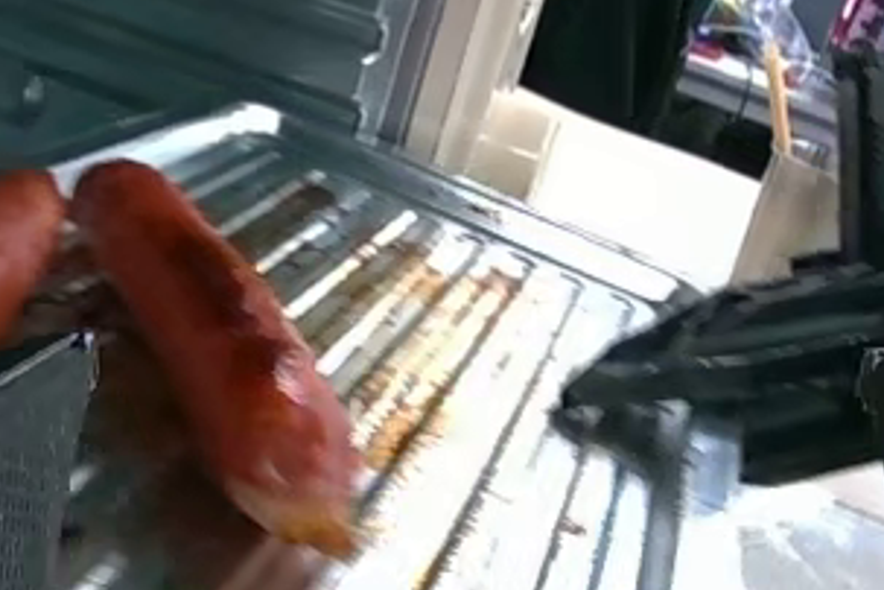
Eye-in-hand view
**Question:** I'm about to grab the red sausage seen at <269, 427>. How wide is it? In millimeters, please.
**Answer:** 24 mm

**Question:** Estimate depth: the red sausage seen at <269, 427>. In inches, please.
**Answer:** 7.4 in

